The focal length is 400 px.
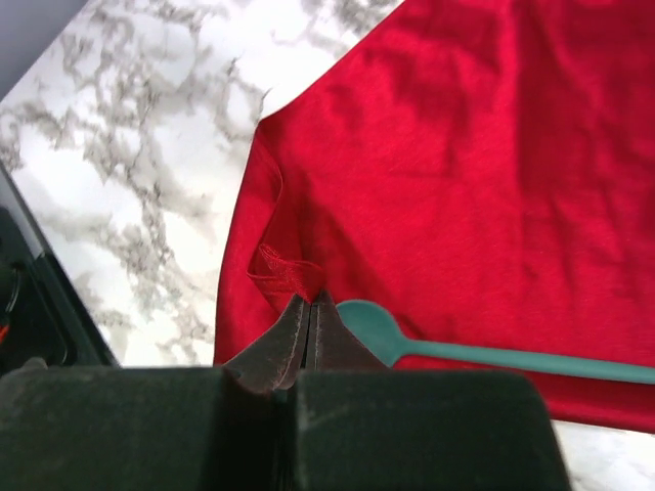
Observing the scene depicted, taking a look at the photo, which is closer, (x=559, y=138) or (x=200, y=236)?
(x=559, y=138)

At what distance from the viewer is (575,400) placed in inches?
6.93

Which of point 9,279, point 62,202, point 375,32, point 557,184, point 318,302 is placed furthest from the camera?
point 62,202

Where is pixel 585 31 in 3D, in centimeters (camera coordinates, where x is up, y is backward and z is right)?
(12.5, -22.9, 14.7)

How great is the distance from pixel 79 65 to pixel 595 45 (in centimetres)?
45.3

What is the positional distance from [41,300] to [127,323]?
90 millimetres

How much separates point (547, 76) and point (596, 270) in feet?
0.381

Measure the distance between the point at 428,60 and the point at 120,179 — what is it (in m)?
0.259

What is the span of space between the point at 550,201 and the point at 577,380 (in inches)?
3.50

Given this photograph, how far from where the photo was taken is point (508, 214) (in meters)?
0.213

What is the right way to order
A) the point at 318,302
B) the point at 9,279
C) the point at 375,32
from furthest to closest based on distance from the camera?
1. the point at 9,279
2. the point at 375,32
3. the point at 318,302

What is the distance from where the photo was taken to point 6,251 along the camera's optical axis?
1.137 ft

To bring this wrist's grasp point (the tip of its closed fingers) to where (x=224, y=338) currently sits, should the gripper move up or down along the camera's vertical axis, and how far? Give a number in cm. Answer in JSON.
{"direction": "down", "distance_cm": 3.6}

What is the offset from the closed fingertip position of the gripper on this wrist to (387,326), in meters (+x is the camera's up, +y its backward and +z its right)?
(-0.022, -0.063, 0.036)

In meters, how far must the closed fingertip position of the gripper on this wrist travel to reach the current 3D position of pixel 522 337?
0.107

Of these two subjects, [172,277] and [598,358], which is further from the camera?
[172,277]

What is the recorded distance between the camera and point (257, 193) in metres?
0.268

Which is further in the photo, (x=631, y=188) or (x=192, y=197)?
(x=192, y=197)

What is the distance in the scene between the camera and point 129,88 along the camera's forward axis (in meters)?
0.366

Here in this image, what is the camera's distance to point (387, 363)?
0.206 m

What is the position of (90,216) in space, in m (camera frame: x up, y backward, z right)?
(0.026, -0.333, -0.201)

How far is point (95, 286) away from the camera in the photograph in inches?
12.09

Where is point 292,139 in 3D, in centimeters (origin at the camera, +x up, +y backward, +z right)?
(7.5, -27.8, -2.6)

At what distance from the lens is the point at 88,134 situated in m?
0.367

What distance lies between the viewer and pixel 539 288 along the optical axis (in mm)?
195

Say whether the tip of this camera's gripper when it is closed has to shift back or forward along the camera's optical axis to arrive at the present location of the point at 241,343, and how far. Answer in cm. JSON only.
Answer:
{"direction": "forward", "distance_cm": 8.4}

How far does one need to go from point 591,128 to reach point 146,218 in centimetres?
30.0
